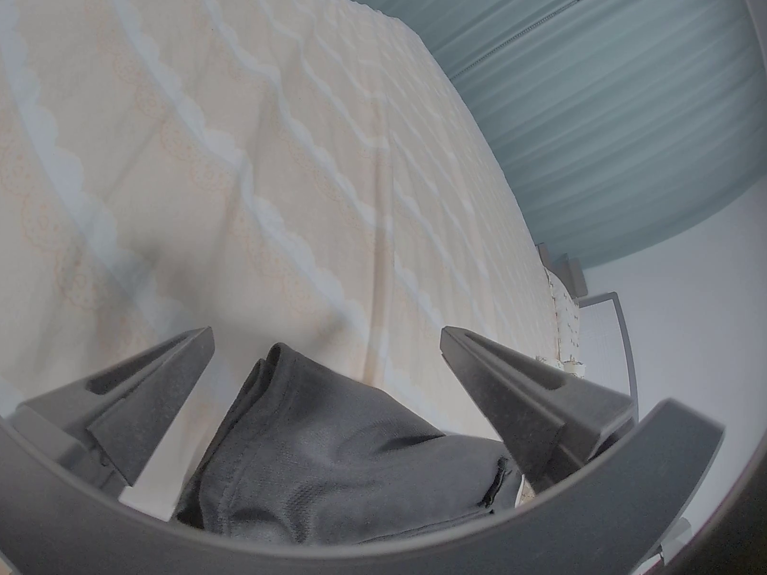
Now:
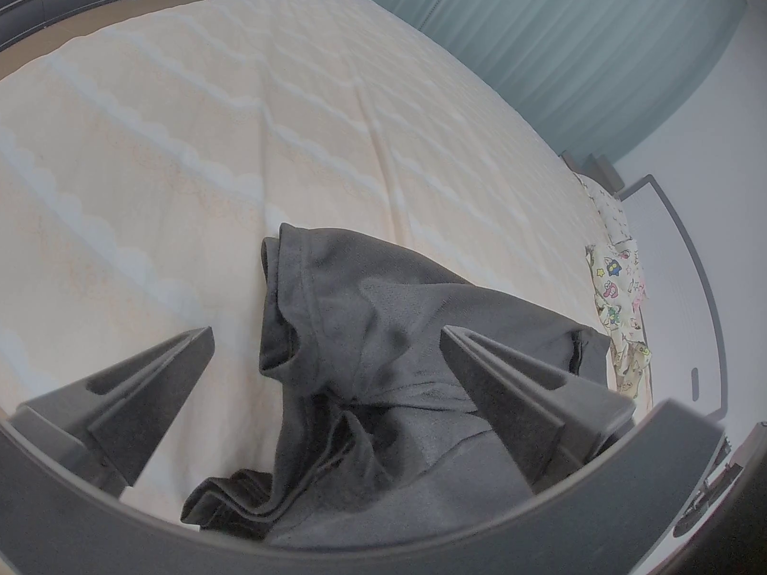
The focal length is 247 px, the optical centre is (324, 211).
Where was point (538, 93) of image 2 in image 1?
[539, 182]
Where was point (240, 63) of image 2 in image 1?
[244, 73]
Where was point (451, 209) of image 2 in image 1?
[432, 340]
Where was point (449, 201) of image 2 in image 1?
[433, 330]
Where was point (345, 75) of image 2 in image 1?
[371, 127]
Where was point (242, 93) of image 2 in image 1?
[226, 127]
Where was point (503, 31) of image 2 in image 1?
[530, 113]
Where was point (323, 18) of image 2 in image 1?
[367, 41]
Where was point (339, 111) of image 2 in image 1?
[348, 184]
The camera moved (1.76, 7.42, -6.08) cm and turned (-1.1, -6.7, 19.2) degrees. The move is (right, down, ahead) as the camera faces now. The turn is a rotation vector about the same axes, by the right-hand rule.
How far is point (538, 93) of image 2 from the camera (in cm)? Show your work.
Match in image 1: (539, 182)
Lens distortion: too large to triangulate
Estimated depth ≈ 111.0 cm
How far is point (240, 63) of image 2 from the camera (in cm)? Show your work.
Match in image 1: (244, 73)
Lens distortion: too large to triangulate
Estimated depth ≈ 23.5 cm
